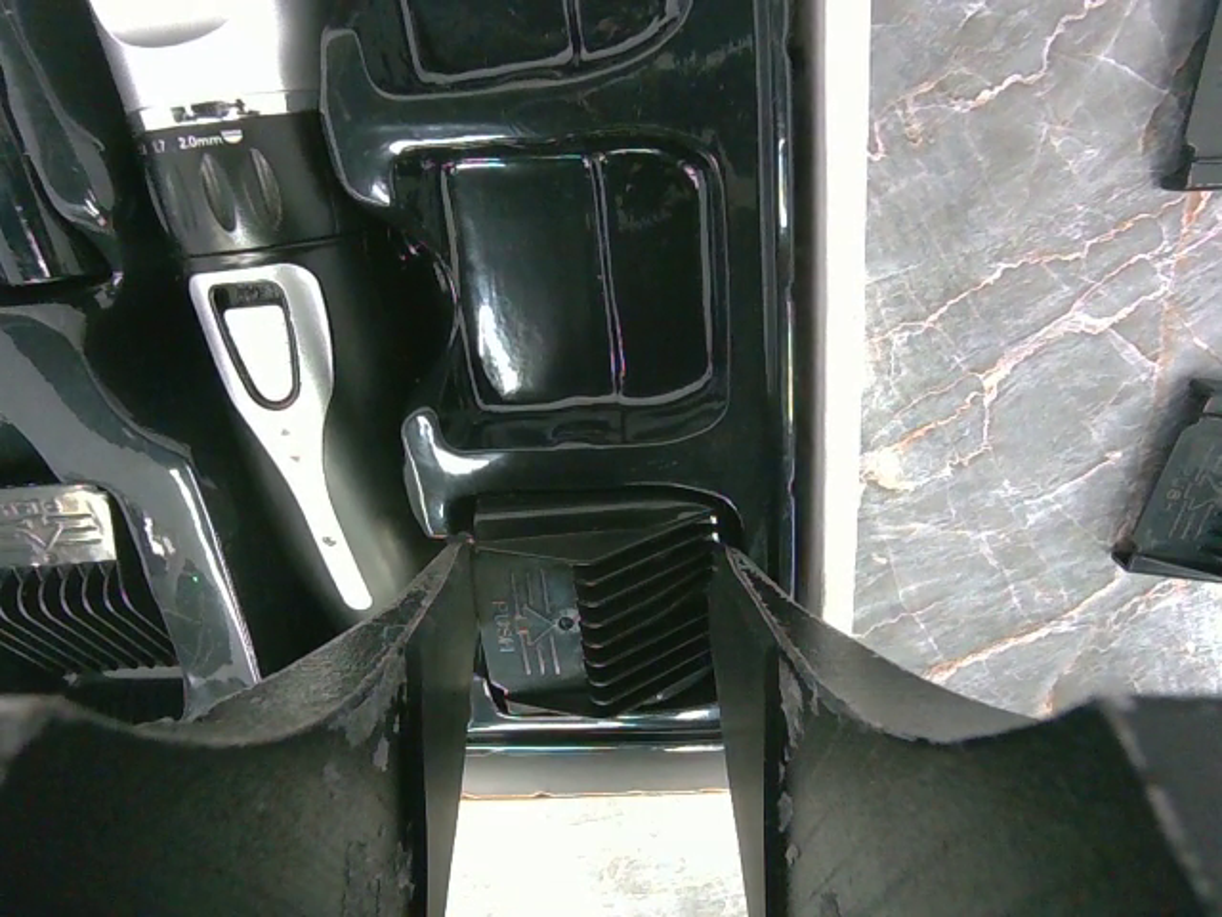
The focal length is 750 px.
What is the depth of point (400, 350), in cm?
14.2
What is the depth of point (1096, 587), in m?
0.199
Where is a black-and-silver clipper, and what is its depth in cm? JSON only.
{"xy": [218, 77], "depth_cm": 11.6}
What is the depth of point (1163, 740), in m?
0.034
